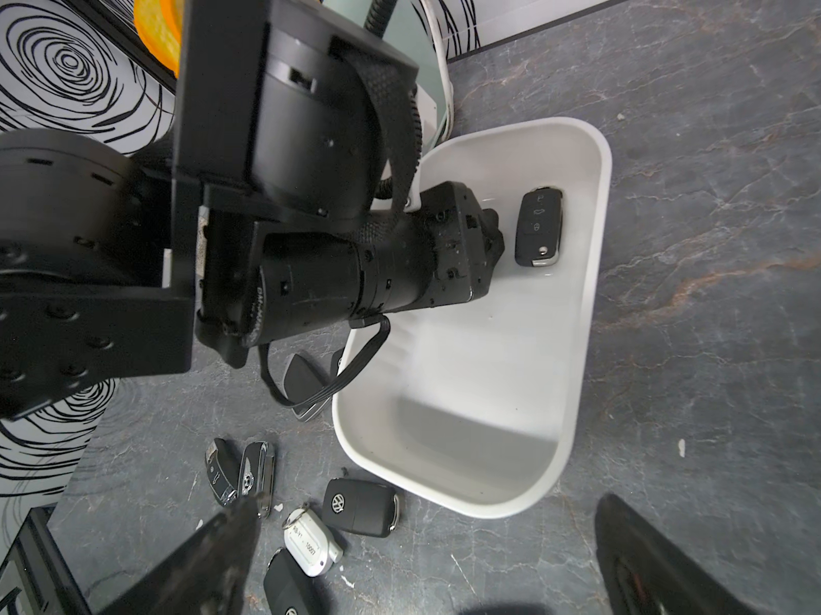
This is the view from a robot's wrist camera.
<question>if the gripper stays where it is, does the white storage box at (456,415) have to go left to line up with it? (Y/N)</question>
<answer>Y</answer>
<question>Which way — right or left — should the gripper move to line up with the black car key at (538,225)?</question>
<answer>right</answer>
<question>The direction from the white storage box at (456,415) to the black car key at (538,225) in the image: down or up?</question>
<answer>up</answer>
